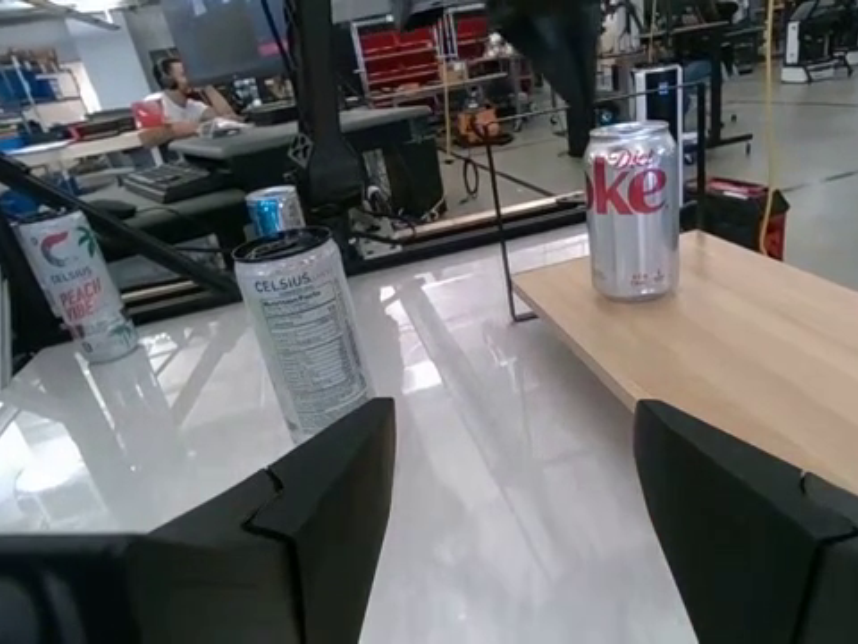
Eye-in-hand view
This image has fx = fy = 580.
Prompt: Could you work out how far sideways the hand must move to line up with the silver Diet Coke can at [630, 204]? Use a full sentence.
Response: To be in line with the silver Diet Coke can at [630, 204], the fingertips should slide 10.7 centimetres right.

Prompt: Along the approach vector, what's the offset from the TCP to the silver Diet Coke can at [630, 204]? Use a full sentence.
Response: The forward offset of the silver Diet Coke can at [630, 204] from the gripper's fingertips along the approach axis is 32.4 centimetres.

